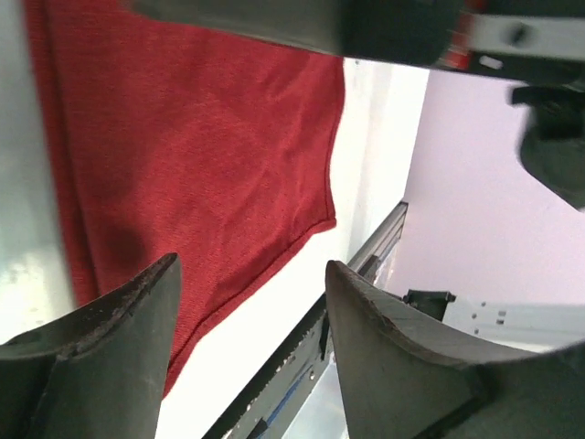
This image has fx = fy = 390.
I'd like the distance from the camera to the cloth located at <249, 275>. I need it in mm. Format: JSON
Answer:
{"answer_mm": 271}
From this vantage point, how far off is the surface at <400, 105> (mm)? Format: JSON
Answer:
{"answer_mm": 559}
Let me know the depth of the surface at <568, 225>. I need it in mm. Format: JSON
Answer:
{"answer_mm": 705}
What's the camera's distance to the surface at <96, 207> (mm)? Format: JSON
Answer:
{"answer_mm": 141}
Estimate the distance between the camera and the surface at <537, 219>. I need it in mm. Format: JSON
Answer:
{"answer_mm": 724}
